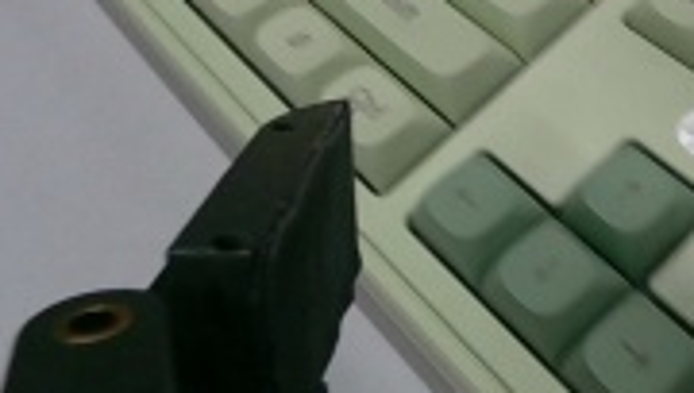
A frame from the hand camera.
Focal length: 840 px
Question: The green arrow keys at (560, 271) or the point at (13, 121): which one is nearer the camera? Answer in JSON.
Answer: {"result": "green arrow keys at (560, 271)"}

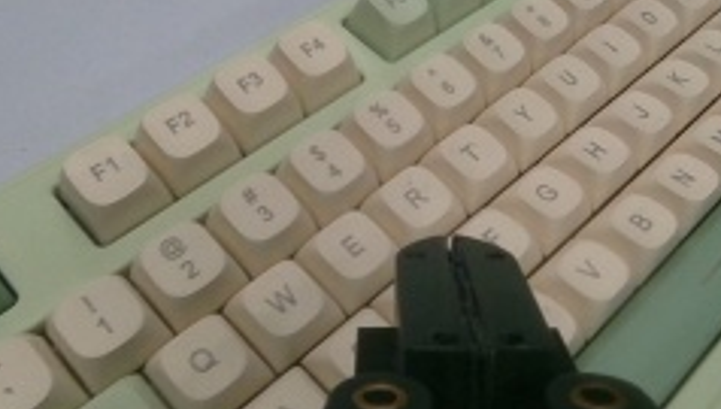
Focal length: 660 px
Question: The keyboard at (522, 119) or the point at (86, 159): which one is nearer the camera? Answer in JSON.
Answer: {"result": "point at (86, 159)"}

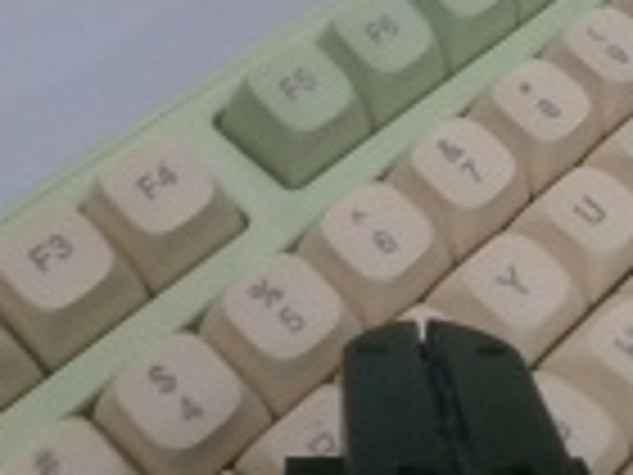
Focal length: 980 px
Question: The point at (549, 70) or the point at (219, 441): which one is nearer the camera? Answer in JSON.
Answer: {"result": "point at (219, 441)"}

